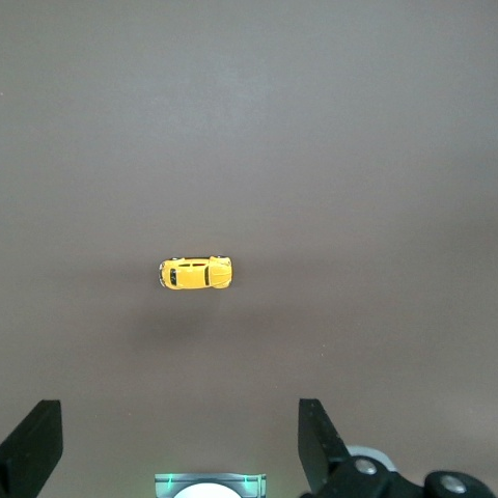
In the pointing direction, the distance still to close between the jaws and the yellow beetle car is 17 in.
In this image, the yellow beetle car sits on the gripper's left.
